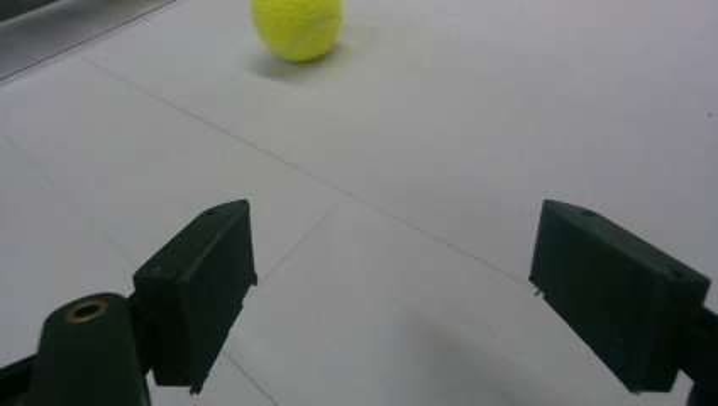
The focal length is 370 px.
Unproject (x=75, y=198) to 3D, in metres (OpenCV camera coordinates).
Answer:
(-0.168, -0.002, 0.217)

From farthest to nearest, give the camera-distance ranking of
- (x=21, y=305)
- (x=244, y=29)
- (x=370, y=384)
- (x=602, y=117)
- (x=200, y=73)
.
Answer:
(x=244, y=29) → (x=200, y=73) → (x=602, y=117) → (x=21, y=305) → (x=370, y=384)

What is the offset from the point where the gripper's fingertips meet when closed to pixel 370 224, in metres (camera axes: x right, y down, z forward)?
(-0.003, 0.004, 0.066)

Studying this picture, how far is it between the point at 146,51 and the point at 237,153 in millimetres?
204

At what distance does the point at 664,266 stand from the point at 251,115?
23.7cm

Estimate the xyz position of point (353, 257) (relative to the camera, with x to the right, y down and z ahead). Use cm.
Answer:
(-0.2, 2.5, 16.7)

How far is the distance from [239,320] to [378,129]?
0.436 feet

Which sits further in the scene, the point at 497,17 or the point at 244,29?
the point at 244,29

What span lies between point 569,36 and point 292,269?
0.262 metres

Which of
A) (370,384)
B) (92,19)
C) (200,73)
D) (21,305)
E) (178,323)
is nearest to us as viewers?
(178,323)

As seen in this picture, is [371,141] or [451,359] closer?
[451,359]

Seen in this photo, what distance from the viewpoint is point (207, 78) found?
0.293m

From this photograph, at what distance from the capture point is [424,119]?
0.225 m

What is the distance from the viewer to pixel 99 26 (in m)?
0.401

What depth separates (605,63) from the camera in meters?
0.242

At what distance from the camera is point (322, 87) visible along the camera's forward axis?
263 millimetres

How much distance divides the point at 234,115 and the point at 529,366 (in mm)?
225

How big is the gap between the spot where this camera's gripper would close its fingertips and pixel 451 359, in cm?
6.0

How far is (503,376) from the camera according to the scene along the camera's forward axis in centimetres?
12.7

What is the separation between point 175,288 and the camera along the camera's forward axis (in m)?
0.063

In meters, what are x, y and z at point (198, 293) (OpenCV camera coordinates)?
(-0.030, 0.017, 0.068)

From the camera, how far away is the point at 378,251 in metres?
0.167

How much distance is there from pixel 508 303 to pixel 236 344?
4.29 inches

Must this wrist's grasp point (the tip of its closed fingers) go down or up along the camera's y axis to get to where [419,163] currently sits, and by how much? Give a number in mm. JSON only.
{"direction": "up", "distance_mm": 28}

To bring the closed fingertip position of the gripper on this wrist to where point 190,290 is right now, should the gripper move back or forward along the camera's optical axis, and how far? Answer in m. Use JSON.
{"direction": "back", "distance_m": 0.047}

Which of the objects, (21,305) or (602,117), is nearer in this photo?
(21,305)

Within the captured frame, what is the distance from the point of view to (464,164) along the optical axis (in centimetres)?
19.6
